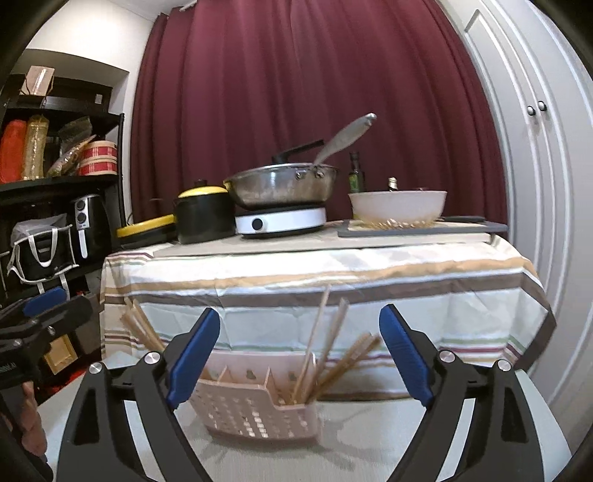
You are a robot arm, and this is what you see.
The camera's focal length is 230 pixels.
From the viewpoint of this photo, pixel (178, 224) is 66 cm away.
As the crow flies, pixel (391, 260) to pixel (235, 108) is 97 cm.
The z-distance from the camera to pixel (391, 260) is 37 cm.
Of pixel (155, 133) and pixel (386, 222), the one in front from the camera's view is pixel (386, 222).
